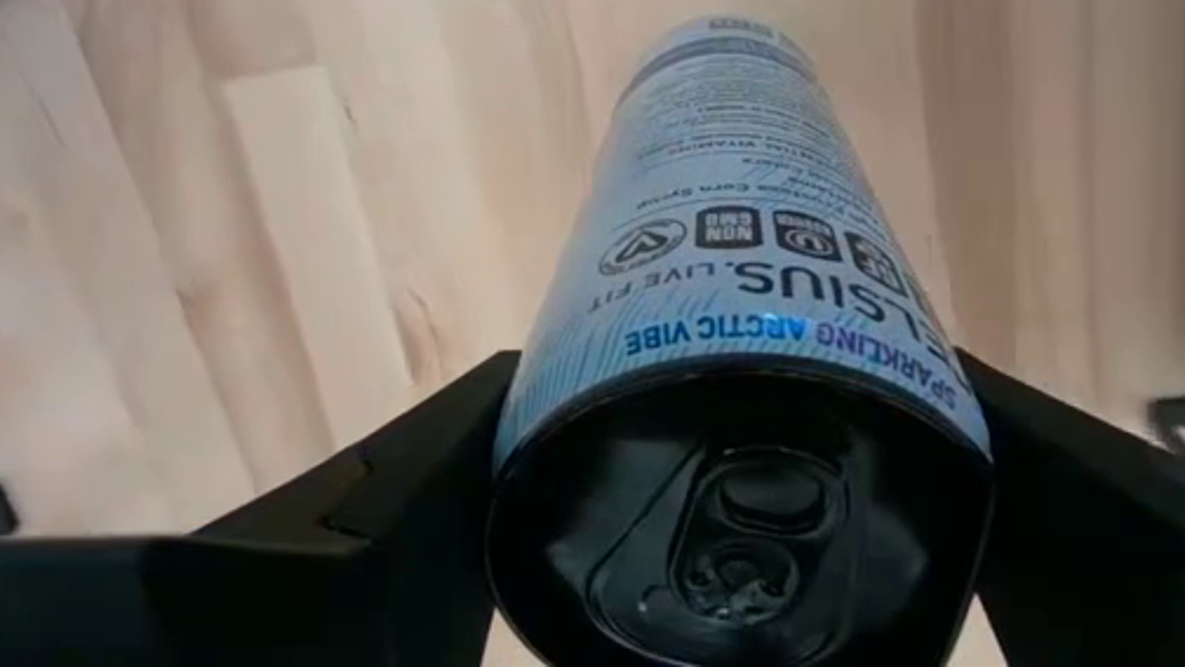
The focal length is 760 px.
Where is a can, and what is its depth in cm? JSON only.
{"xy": [744, 492], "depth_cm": 7.6}
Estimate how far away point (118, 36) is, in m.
0.277
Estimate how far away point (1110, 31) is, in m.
0.232
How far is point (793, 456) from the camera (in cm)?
7.4
